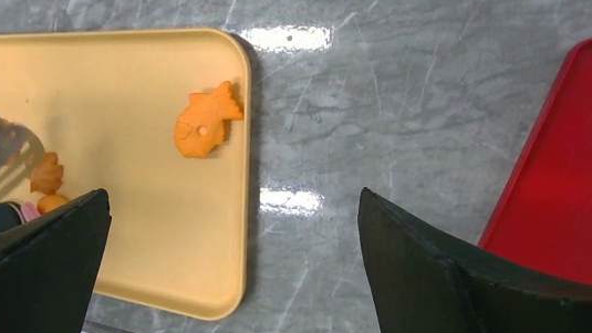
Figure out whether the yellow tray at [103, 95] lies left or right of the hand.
left

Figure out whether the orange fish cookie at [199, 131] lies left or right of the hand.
left

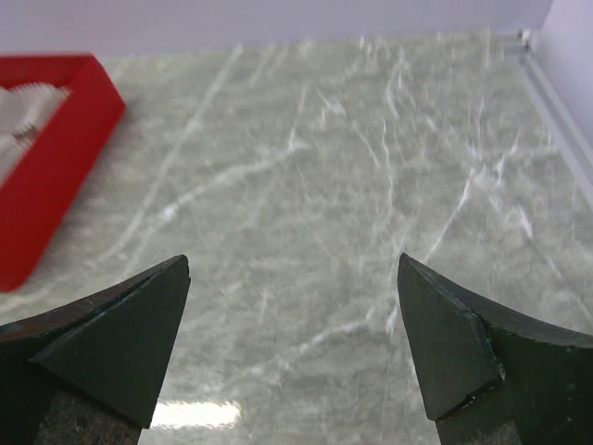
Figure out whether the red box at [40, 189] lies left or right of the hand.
left

